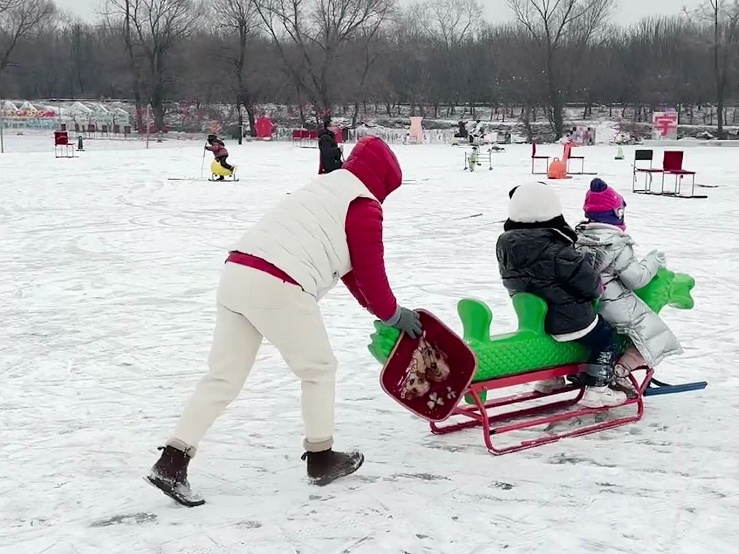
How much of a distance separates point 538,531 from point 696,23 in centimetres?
7070

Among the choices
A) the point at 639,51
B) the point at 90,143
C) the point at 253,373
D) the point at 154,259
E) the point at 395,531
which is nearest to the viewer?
the point at 395,531

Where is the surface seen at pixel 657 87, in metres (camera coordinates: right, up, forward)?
(19.82, 13.05, 60.56)

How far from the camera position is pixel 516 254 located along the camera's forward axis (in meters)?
4.10

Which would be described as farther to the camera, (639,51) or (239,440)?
(639,51)

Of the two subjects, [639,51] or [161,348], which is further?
[639,51]

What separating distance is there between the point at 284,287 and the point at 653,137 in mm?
45058

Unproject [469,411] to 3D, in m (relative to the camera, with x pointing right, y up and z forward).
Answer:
(0.46, -0.62, 4.07)

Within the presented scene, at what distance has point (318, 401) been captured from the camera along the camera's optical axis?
336 cm

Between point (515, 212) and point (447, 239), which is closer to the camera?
point (515, 212)

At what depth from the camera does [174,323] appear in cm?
658

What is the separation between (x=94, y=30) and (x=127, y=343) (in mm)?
78799

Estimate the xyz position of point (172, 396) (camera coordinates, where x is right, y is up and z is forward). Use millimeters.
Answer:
(-1082, -654, 4828)

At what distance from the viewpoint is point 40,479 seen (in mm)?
3658

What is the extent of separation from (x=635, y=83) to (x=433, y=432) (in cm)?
6227

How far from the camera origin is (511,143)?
49125 millimetres

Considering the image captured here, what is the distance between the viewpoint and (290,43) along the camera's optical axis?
64125 millimetres

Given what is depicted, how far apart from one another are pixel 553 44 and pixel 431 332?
57.0m

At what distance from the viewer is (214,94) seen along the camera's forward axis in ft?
196

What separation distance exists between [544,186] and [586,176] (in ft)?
61.4

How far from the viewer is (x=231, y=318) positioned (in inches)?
130

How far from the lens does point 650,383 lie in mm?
4730

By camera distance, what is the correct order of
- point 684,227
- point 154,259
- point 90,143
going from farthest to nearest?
point 90,143, point 684,227, point 154,259
